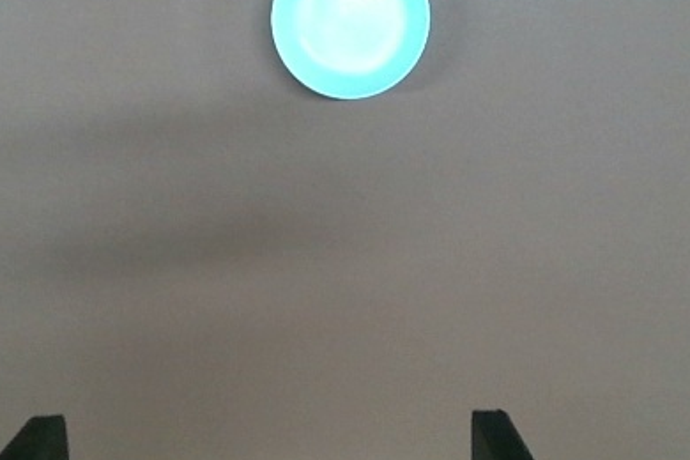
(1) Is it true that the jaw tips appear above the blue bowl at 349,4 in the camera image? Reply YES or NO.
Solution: NO
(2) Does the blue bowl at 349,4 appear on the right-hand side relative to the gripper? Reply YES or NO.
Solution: YES
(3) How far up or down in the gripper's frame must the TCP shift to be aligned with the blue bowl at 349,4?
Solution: up by 151 mm
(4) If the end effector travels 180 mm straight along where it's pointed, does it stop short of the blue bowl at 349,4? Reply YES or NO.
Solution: YES
